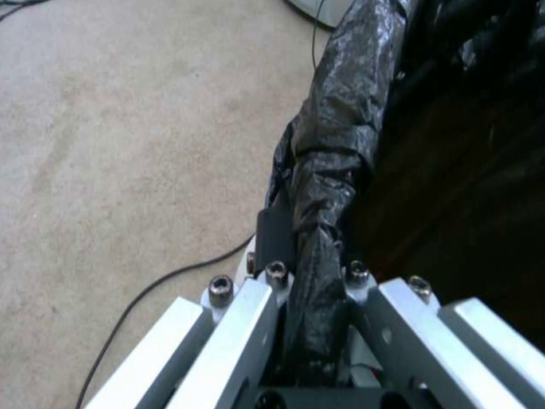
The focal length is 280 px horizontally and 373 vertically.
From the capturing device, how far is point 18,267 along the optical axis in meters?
0.534

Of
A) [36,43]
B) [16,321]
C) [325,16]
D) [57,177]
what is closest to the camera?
[16,321]

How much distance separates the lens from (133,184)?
654 mm

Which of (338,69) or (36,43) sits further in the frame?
(36,43)

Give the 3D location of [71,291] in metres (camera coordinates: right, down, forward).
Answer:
(-0.376, 0.122, 0.524)

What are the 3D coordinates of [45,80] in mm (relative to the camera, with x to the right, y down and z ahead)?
(-642, -263, 789)

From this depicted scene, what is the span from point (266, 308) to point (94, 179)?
2.287ft

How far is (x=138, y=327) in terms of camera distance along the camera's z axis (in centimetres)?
50.8

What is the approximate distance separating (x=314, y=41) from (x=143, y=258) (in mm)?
816

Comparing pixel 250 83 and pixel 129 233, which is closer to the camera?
pixel 129 233

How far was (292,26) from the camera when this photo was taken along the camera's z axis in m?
1.077

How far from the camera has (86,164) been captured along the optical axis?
26.20 inches

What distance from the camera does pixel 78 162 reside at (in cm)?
66.7

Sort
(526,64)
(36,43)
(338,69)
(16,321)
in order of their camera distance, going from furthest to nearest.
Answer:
1. (36,43)
2. (16,321)
3. (526,64)
4. (338,69)

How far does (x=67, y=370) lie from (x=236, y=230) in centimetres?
34.8

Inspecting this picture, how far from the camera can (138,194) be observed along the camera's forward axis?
0.643 m

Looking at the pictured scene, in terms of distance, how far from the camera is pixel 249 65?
925 mm

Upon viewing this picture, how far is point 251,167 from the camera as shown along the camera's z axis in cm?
71.8

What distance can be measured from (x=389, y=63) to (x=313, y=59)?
0.914 metres

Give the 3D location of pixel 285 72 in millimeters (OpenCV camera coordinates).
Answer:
(41, -326, 926)

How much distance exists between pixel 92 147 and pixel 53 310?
315mm

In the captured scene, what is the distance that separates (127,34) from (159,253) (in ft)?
2.197

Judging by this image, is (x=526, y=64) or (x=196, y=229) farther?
(x=196, y=229)
